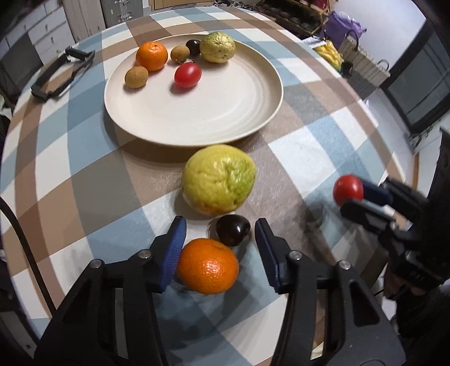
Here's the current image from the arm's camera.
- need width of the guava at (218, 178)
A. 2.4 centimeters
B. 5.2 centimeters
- B
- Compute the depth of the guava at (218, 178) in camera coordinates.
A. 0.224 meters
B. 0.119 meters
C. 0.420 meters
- B
